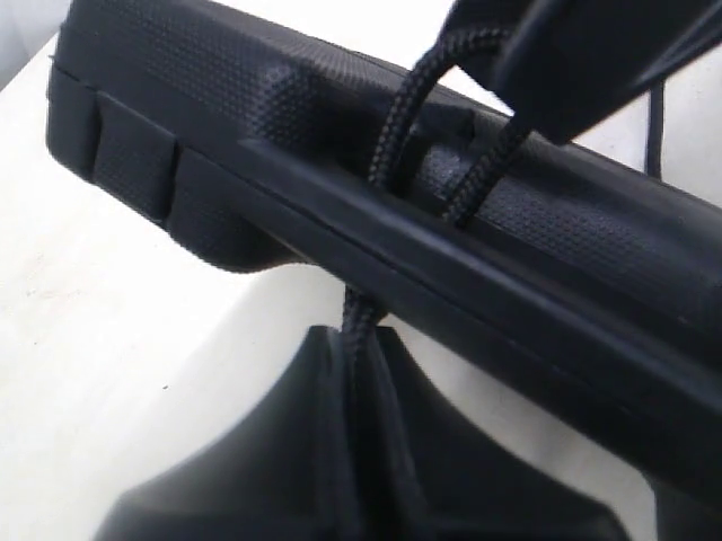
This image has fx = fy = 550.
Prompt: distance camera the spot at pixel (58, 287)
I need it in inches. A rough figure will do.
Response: approx. 14 in

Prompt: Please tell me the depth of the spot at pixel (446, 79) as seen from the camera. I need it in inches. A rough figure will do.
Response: approx. 14 in

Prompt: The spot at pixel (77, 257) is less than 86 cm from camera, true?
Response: yes

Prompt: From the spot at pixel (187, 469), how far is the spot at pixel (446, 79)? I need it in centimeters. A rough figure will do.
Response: approx. 33 cm

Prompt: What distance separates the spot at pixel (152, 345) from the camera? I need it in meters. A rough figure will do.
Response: approx. 0.34 m

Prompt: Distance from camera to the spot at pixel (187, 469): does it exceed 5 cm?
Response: yes

